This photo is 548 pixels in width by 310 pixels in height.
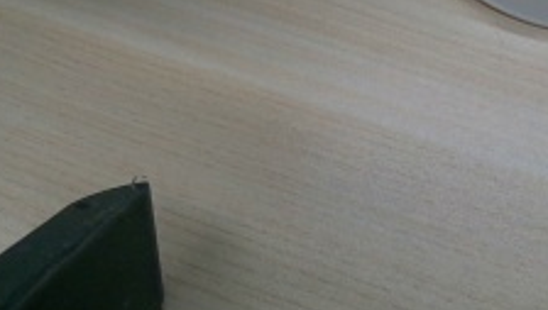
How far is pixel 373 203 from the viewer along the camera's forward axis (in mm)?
104

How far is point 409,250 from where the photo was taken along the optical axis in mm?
98

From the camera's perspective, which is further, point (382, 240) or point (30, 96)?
point (30, 96)

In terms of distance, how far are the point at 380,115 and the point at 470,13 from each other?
3.7 cm

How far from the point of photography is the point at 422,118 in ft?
0.37

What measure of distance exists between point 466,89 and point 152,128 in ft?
0.23

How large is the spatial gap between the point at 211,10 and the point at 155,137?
0.04 meters

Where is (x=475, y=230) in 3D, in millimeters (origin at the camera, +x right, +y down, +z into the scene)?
(39, 15, 98)

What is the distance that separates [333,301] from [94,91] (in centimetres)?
7.2

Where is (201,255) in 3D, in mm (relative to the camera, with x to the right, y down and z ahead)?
(-13, 19, 104)

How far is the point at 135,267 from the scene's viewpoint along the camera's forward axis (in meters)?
0.08

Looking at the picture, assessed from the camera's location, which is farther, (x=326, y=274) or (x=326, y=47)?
(x=326, y=47)

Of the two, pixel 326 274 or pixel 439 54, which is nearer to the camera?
pixel 326 274

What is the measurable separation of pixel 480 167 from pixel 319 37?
49mm

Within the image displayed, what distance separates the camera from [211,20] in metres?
0.13

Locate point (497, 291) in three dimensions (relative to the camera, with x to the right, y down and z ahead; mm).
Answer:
(41, 25, 92)

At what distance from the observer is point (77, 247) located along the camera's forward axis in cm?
6.8

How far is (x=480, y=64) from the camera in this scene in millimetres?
116

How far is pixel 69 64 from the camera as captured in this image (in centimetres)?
13.2

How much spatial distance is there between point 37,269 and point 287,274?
0.05 m

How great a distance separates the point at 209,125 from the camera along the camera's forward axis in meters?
0.12
